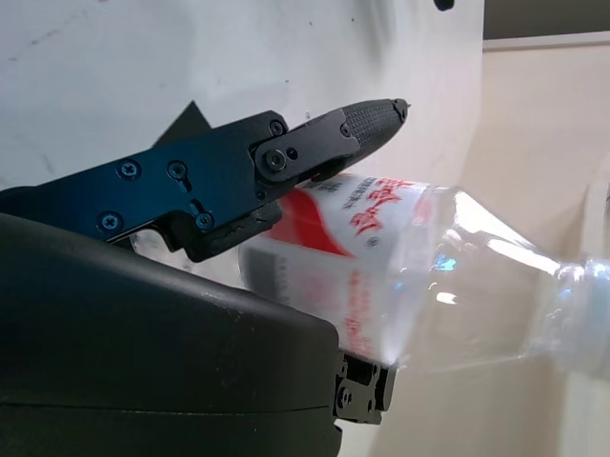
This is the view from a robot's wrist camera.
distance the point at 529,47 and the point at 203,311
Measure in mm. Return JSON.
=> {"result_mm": 1168}
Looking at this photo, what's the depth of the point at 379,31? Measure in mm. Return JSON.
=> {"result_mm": 322}
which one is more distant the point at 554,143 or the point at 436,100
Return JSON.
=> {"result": "point at 554,143"}
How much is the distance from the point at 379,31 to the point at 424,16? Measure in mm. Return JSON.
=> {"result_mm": 136}
